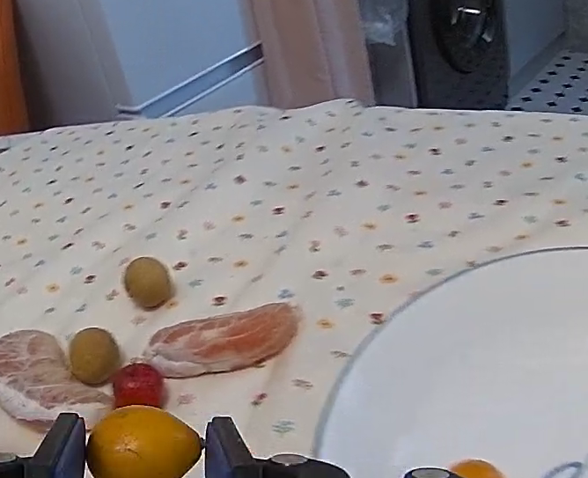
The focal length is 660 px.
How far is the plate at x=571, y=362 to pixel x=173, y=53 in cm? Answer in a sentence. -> Measured in 3D, the distance from the plate at x=571, y=362 to pixel x=173, y=53 is 96.4 centimeters.
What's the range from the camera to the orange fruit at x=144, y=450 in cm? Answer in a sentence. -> The orange fruit at x=144, y=450 is at a depth of 12.6 centimeters.
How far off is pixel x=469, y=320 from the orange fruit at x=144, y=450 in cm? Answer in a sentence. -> The orange fruit at x=144, y=450 and pixel x=469, y=320 sit about 16.7 centimeters from each other.
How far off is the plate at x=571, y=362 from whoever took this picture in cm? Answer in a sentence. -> The plate at x=571, y=362 has a depth from the camera of 25.1 centimeters.
